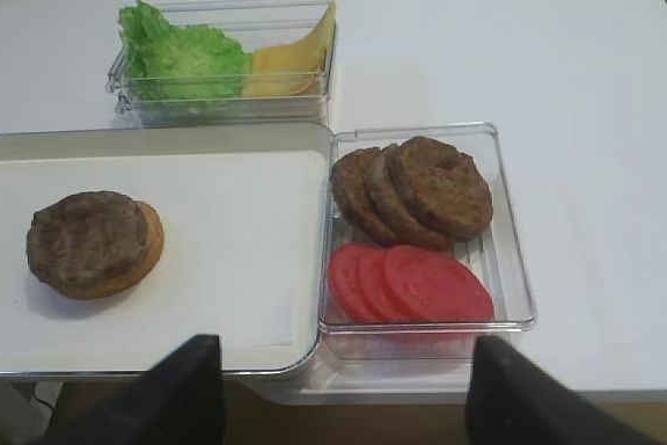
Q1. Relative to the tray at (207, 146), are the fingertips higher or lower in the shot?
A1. lower

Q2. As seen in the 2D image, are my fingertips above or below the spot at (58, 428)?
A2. above

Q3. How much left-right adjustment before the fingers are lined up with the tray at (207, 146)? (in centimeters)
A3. 12.8 cm left

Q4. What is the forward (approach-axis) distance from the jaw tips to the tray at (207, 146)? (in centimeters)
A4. 42.7 cm

